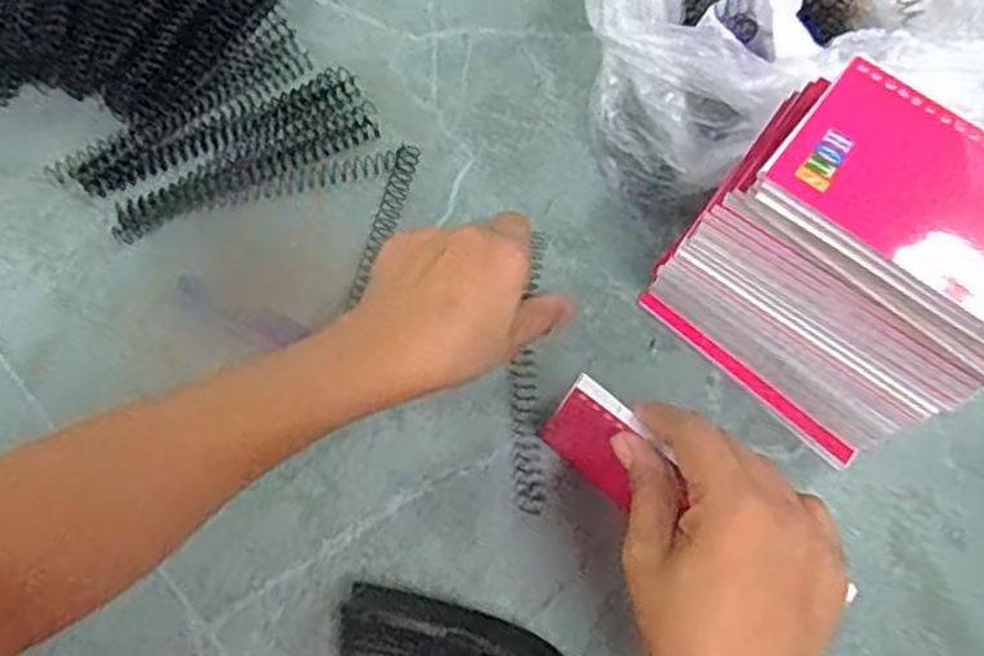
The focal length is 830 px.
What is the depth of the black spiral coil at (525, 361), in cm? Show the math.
Edges: (532, 238), (537, 514)
Physical span ≈ 14.3 cm
Apparent span = √((537 - 532)² + (514 - 238)²) = 276 px
Depth = focal length · physical span / apparent span = 830 · 14.3 / 276 = 43.0 cm
